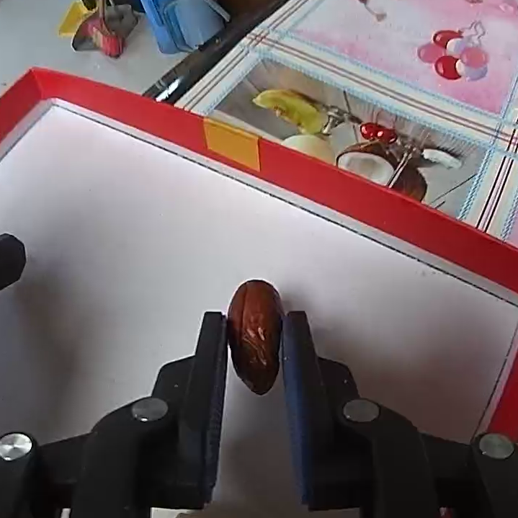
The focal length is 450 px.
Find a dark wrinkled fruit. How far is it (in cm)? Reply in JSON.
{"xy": [253, 313], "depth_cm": 12.0}
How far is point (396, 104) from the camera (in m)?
0.203
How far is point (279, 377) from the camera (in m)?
0.134
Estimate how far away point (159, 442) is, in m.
0.072
